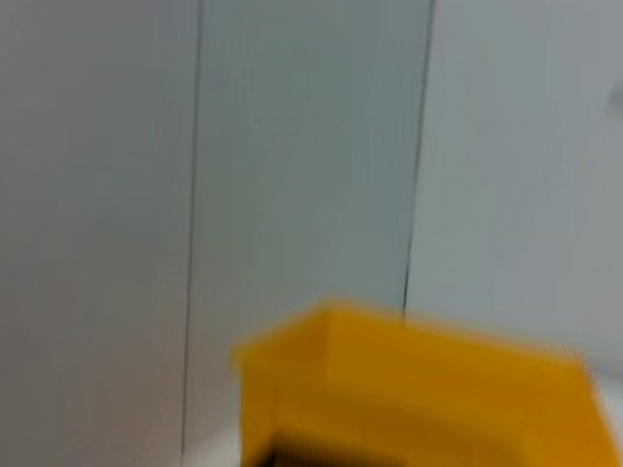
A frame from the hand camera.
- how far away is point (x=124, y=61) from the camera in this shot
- About 57.8 cm.
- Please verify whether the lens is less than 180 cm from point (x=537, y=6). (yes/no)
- Yes.
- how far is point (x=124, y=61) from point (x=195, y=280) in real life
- About 18.4 cm.
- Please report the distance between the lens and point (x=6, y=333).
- About 52.9 cm.
